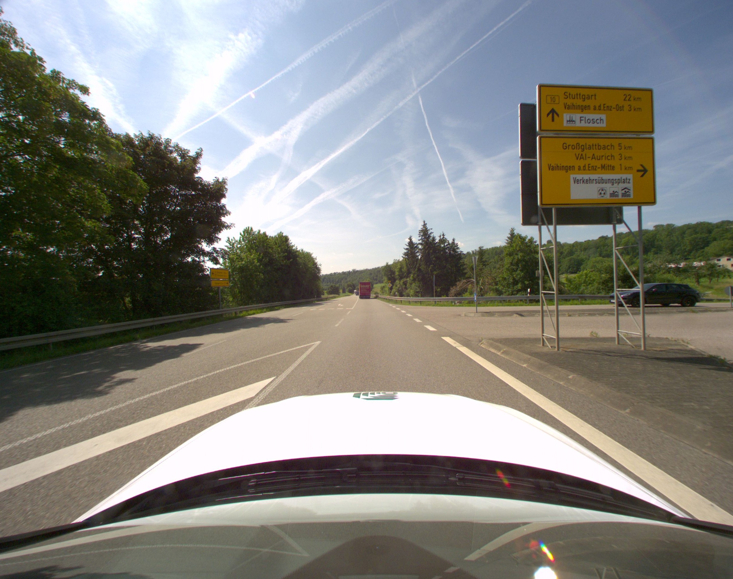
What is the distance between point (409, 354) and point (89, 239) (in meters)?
14.0

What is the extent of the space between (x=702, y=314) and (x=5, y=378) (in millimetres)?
25601

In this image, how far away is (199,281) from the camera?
18.1 m

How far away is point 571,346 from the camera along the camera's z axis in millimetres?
6304

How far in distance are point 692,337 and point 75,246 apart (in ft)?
70.9

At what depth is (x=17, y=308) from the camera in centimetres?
818

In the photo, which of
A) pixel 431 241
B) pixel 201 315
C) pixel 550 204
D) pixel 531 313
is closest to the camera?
pixel 550 204

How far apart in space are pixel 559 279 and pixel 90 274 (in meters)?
41.2

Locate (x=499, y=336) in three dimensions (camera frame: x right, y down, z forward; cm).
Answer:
(399, 149, 857)

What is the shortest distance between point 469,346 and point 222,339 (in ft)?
26.1

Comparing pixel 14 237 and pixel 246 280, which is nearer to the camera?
pixel 14 237

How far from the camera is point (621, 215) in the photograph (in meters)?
6.71

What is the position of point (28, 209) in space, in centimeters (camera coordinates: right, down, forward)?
(-1054, -239, 843)

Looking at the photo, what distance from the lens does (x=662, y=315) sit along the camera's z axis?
13.5 meters

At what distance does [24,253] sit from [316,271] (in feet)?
174

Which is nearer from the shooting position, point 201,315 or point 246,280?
point 201,315

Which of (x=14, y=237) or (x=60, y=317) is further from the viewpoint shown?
(x=60, y=317)

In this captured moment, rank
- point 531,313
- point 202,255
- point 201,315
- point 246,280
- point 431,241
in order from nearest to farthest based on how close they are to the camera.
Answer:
point 531,313 → point 201,315 → point 202,255 → point 246,280 → point 431,241

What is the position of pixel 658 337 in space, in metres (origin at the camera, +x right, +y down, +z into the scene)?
(7.89, 1.34, 7.54)

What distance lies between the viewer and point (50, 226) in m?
10.3

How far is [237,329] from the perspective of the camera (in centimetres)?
1203

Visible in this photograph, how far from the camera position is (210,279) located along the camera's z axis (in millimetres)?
18608

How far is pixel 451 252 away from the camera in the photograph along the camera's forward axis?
49.6 m
